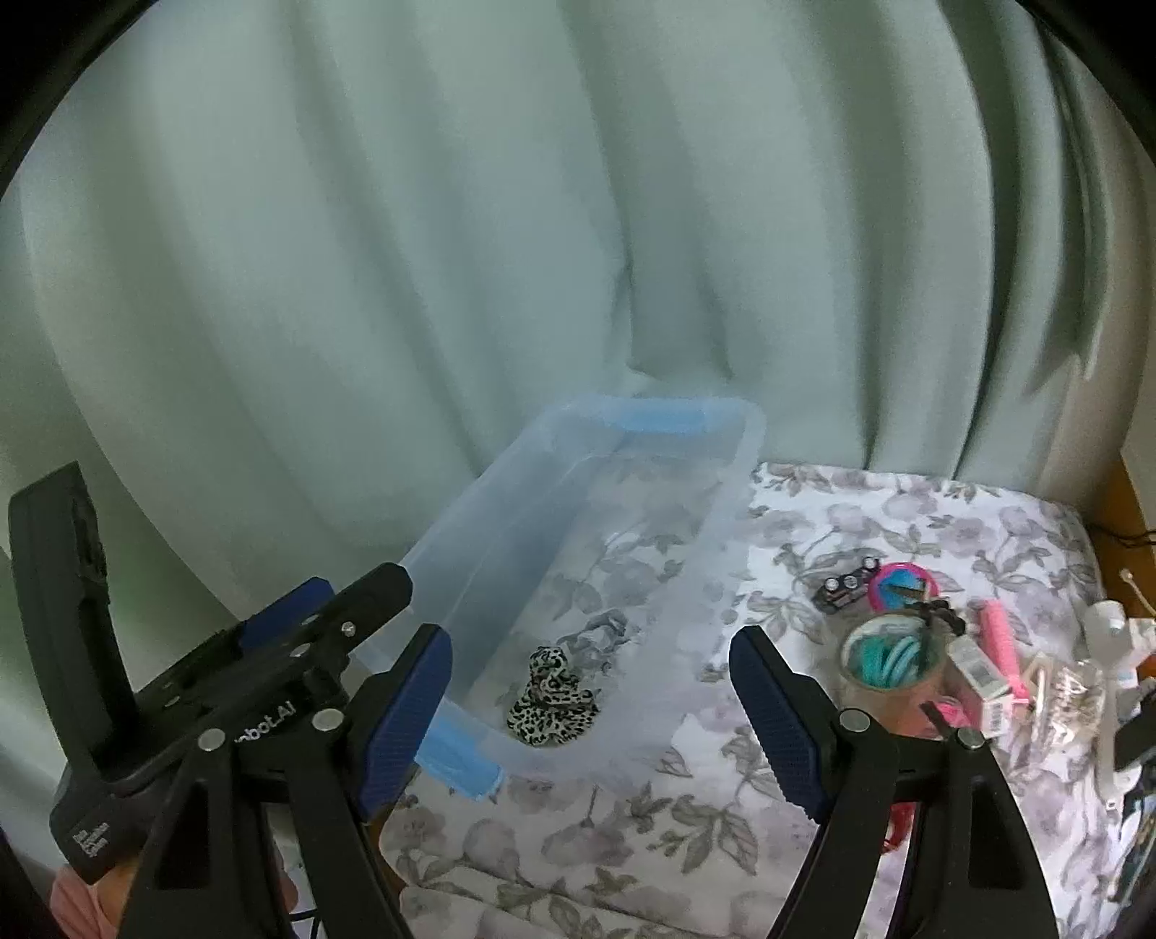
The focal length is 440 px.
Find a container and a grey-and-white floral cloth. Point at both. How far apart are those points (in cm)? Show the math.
Container: at (596, 542), depth ≈ 49.5 cm
Grey-and-white floral cloth: at (704, 852), depth ≈ 22.7 cm
Difference across the image ≈ 20.7 cm
Depth difference = 49.5 - 22.7 = 26.8 cm
Distance = √(difference across the image² + depth difference²) = √(20.7² + 26.8²) = 33.9 cm
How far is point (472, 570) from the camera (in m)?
0.354
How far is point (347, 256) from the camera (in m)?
0.283
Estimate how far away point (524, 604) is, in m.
0.452
